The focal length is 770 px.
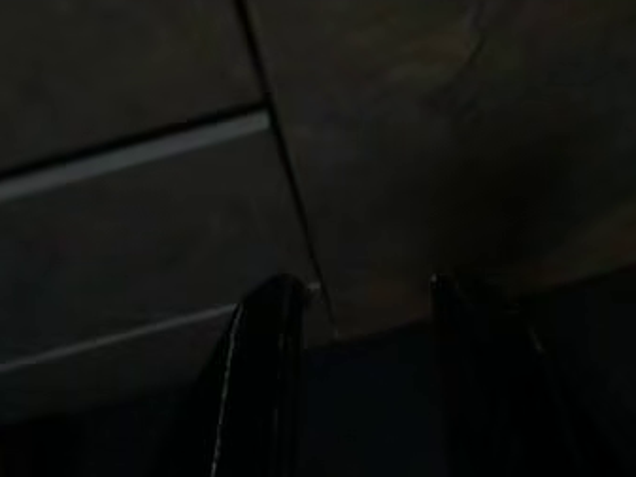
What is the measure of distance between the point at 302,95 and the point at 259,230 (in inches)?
5.07

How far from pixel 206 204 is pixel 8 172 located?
0.282 feet

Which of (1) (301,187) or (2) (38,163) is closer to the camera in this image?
(2) (38,163)

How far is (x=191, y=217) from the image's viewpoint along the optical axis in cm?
33.8

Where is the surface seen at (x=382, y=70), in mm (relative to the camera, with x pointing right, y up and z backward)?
(21, 57, -257)

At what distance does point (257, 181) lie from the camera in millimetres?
319

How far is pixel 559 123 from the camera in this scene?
33.6 centimetres

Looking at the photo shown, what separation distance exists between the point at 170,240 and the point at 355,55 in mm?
154

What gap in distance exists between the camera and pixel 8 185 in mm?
275

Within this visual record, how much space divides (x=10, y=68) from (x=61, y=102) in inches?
0.94

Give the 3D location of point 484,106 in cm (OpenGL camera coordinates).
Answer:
(6.5, 5.3, -30.1)

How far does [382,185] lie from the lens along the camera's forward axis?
1.169 ft

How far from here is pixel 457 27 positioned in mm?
242

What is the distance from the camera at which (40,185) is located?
10.93 inches

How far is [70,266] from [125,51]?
170 millimetres

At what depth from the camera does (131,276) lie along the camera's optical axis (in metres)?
0.394

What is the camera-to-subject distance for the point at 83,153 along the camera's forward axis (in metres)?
0.269

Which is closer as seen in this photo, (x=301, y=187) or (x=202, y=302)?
(x=301, y=187)

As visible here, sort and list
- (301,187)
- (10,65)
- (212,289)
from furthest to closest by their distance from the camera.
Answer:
(212,289)
(301,187)
(10,65)

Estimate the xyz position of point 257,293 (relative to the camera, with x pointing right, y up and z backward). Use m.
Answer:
(-0.008, -0.007, -0.104)

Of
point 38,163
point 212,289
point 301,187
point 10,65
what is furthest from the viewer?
point 212,289

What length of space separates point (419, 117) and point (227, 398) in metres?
0.233

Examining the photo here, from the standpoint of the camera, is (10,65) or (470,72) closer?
(10,65)
